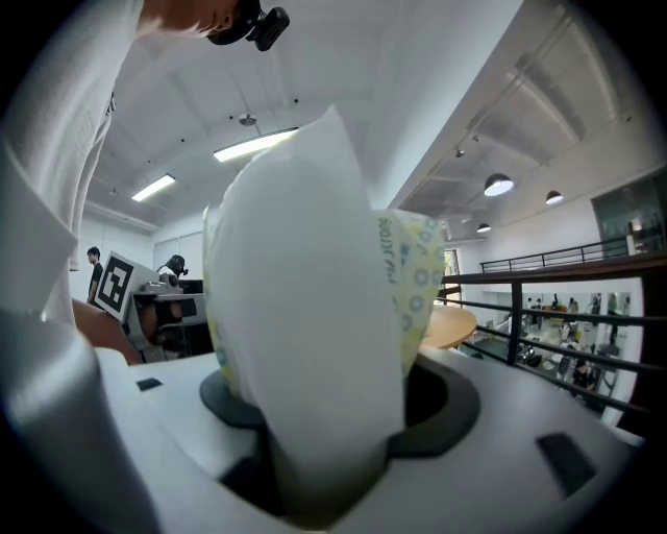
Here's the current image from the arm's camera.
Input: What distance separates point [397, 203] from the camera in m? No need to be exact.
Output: Approx. 2.1 meters.
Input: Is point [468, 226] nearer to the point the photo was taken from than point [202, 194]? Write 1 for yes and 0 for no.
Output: 0
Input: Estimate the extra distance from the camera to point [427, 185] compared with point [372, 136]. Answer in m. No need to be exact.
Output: Approx. 1.3 meters.
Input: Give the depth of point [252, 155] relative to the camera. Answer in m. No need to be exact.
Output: Approx. 2.3 meters.
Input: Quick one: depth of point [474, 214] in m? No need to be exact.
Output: Approx. 4.6 meters.
